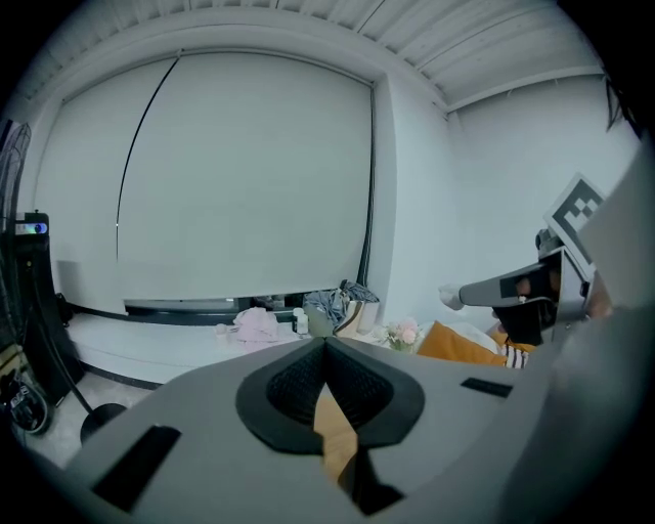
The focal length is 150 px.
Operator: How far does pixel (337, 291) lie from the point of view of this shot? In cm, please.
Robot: Approx. 87.2 cm.
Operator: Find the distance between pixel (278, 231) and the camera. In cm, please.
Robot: Approx. 81.0 cm.
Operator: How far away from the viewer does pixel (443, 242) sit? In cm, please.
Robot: Approx. 110.5 cm.
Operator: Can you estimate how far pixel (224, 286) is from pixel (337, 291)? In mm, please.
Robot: Approx. 614 mm.
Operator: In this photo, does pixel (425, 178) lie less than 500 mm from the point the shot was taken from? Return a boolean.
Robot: False
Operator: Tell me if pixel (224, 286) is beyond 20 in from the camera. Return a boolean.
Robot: True
